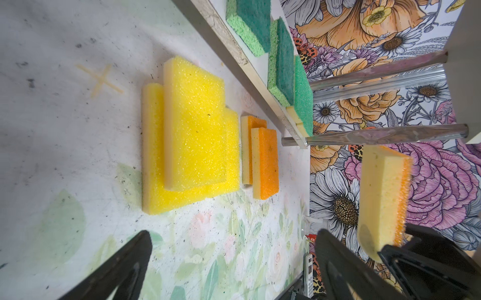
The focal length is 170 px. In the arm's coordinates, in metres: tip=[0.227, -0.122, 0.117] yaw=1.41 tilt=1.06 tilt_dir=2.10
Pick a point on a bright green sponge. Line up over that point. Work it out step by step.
Bright green sponge: at (299, 111)
Spot straight below the gripper: (139, 212)
Offset right in the image ≈ 0.260 m
Offset up in the image ≈ 0.139 m
Image right, in the arm's axes = (cos(yaw), sin(yaw)) = (cos(1.41), sin(1.41)) = (0.160, 0.987)
Image up, in the arm's axes = (-sin(yaw), cos(yaw)) = (-0.987, 0.160)
Move = offset right × image right + offset up × image up = 0.260 × (0.160, 0.987) + 0.139 × (-0.987, 0.160) = (-0.096, 0.279) m
Target = tip + move = (0.227, -0.122) + (-0.096, 0.279) = (0.131, 0.157) m
Distance to move = √((-0.096)² + 0.279²) = 0.295 m
Lined up already (within 0.02 m)? 0.295 ≥ 0.02, so no
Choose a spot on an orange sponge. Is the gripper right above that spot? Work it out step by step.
Orange sponge: at (264, 136)
Spot straight below the gripper: (139, 212)
Offset right in the image ≈ 0.187 m
Offset up in the image ≈ 0.087 m
Image right, in the arm's axes = (cos(yaw), sin(yaw)) = (cos(1.41), sin(1.41)) = (0.160, 0.987)
Image up, in the arm's axes = (-sin(yaw), cos(yaw)) = (-0.987, 0.160)
Move = offset right × image right + offset up × image up = 0.187 × (0.160, 0.987) + 0.087 × (-0.987, 0.160) = (-0.056, 0.198) m
Target = tip + move = (0.227, -0.122) + (-0.056, 0.198) = (0.171, 0.076) m
Distance to move = √((-0.056)² + 0.198²) = 0.206 m
Lined up (within 0.02 m)? 0.206 ≥ 0.02, so no
